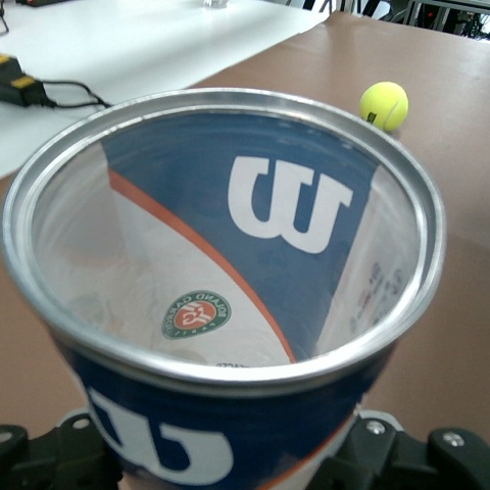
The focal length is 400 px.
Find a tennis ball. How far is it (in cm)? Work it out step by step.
Position in the image: (383, 102)
Opposite edges: (364, 94), (406, 115)
Span in pixels = √((406 − 364)² + (115 − 94)²) = 47 px
Actual span ≈ 6.6 cm
Depth = focal length × actual span / span in pixels = 400 × 6.6 / 47 = 56.2 cm
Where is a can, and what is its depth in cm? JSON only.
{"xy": [225, 252], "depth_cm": 13.9}
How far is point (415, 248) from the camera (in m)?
0.086
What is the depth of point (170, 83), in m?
0.684
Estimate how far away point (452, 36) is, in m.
0.976
